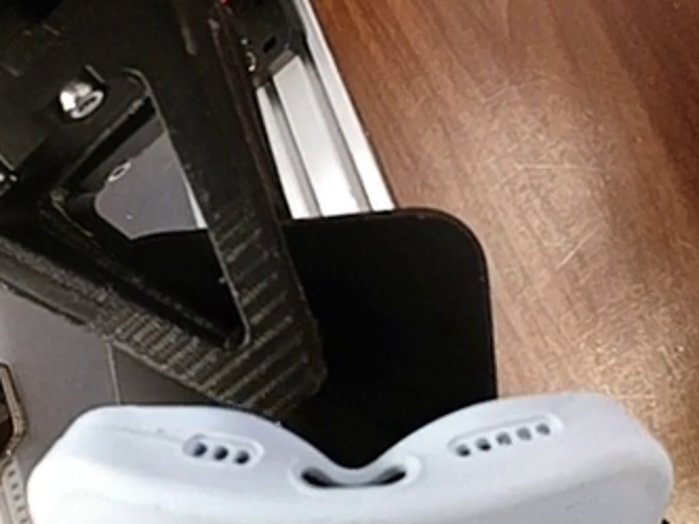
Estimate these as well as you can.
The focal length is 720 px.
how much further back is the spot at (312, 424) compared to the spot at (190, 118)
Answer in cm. 2.1 cm.
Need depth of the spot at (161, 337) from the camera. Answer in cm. 11.7 cm.
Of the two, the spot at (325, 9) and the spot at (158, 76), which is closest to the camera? The spot at (158, 76).
